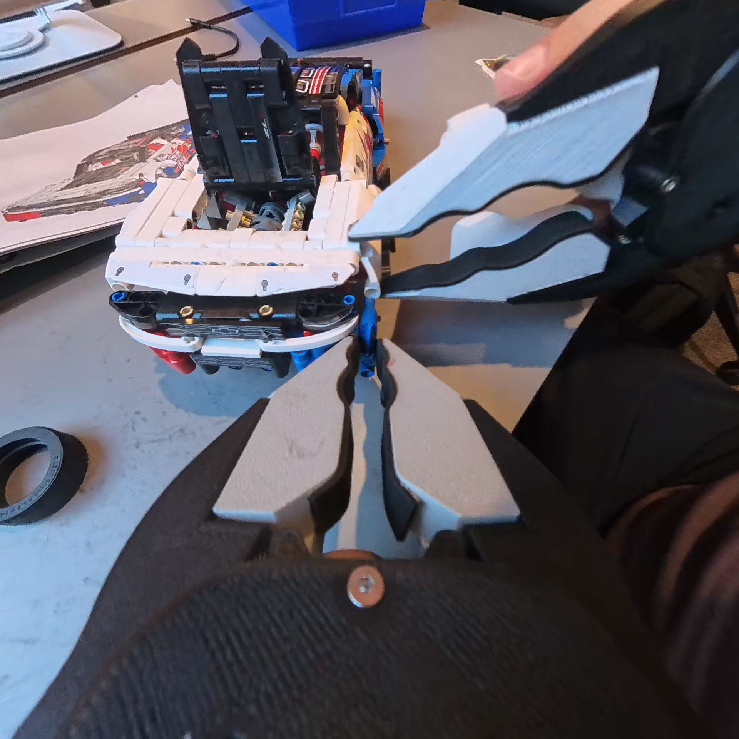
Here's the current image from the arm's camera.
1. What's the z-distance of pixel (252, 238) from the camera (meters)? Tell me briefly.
The camera is 0.134 m from pixel (252, 238).
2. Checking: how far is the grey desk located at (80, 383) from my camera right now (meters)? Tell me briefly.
About 0.175 m.
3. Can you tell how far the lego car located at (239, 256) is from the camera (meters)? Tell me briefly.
The camera is 0.129 m from the lego car located at (239, 256).
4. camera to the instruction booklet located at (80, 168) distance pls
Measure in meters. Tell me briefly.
Depth: 0.259 m.
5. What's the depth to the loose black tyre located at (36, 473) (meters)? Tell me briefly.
0.152 m.
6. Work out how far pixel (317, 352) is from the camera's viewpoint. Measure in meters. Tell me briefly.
I'd estimate 0.138 m.
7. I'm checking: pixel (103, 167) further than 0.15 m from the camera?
Yes.
